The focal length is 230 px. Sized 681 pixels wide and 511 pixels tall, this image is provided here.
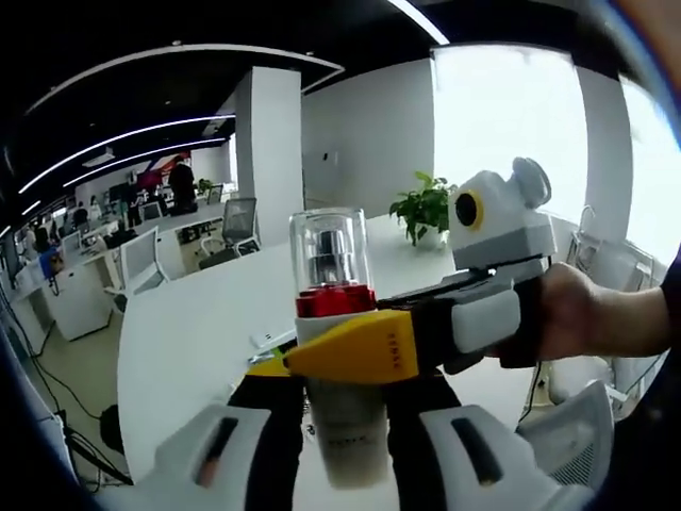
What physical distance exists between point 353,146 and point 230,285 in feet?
9.217

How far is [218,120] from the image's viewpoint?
4260 millimetres

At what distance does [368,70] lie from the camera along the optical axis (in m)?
2.335

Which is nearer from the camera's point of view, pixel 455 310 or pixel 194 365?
pixel 455 310

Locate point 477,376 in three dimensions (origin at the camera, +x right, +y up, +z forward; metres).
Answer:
(0.290, -0.264, 0.377)

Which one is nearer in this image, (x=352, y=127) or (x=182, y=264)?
(x=182, y=264)

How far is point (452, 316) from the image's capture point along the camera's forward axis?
7.5 centimetres

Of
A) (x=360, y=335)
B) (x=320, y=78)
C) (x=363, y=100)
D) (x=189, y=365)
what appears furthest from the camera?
(x=320, y=78)

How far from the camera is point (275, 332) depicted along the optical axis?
0.548 metres

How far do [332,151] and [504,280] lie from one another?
3573mm

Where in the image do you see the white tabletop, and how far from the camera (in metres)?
(192,341), 0.486 metres

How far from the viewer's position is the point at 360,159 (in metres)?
2.947

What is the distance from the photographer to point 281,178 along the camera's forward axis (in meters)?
2.760

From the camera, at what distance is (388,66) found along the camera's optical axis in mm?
2118

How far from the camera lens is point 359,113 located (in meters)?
2.708

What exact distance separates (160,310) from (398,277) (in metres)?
0.901

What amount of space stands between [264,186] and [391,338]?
114.96 inches

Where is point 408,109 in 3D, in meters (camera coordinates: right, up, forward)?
(0.764, 1.766, 2.214)
